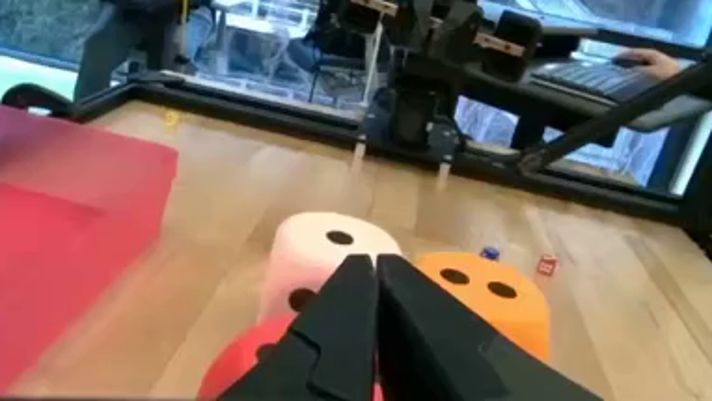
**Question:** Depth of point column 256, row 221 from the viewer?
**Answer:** Around 21.4 in.

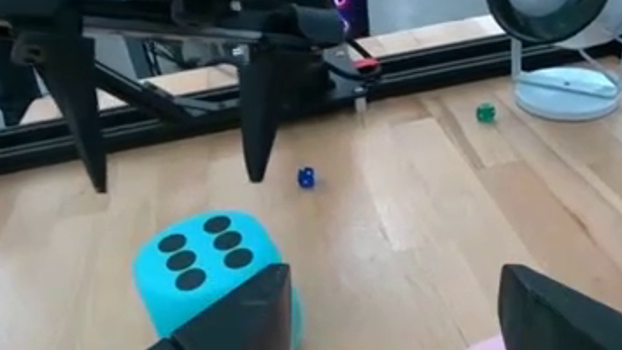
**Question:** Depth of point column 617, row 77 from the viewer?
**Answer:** Around 22.5 in.

